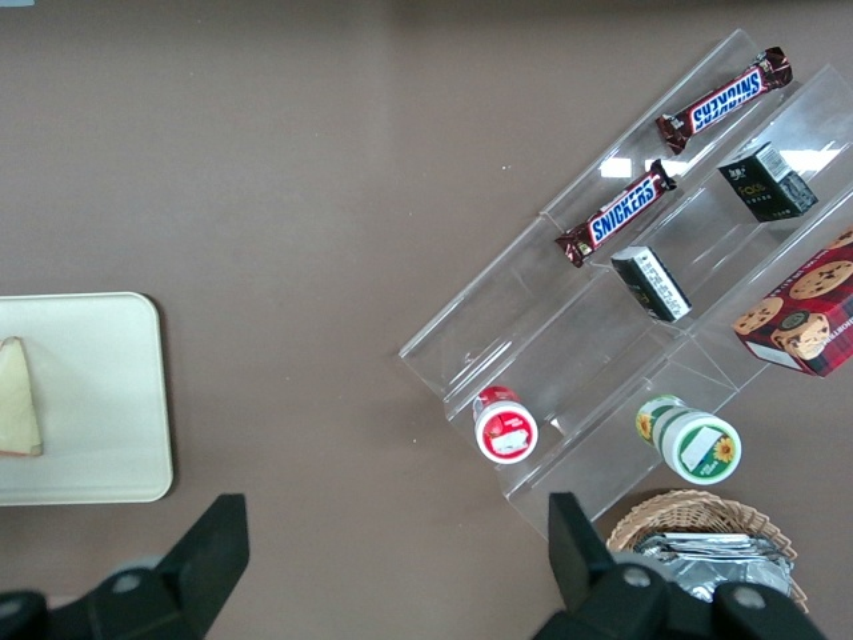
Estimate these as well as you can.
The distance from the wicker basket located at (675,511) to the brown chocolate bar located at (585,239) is 0.349 m.
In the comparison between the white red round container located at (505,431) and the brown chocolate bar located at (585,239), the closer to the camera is the white red round container.
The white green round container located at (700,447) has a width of 0.046 m.
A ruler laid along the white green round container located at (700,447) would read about 0.082 m.
